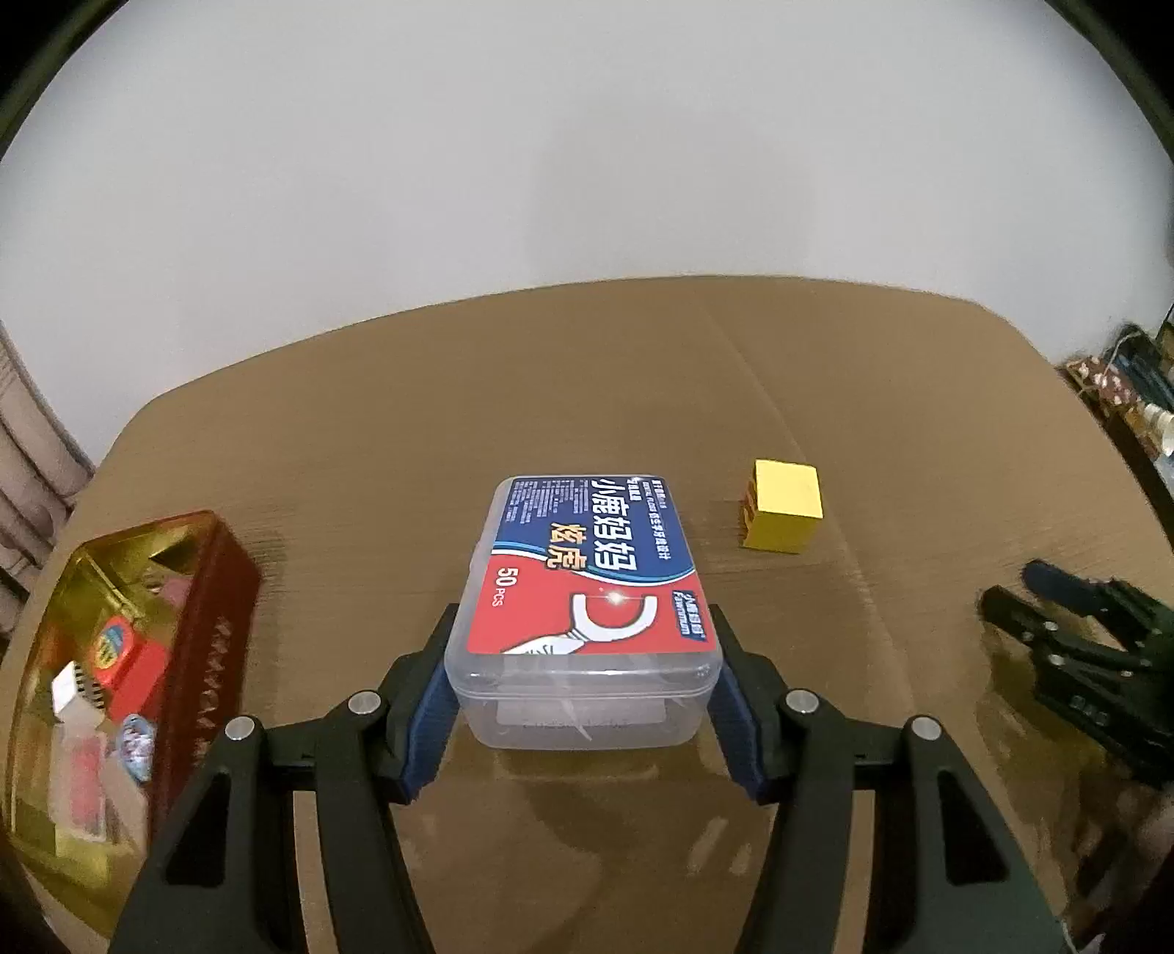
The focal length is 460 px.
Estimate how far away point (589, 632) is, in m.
0.09
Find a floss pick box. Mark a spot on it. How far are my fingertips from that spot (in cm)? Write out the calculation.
Where the fingertips would meet: pixel (580, 618), depth ~ 13.1 cm
Floss pick box: pixel (588, 588), depth ~ 10.0 cm
Forward = object depth - fingertip depth = 10.0 - 13.1 = -3.1 cm
Right of the fingertips ~ 0.2 cm
Down from the fingertips ~ -1.5 cm
Total distance = sqrt(forward**2 + right**2 + down**2) = sqrt((-3.1)**2 + 0.2**2 + (-1.5)**2) = 3.4 cm
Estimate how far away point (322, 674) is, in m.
0.19
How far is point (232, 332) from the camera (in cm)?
42.2
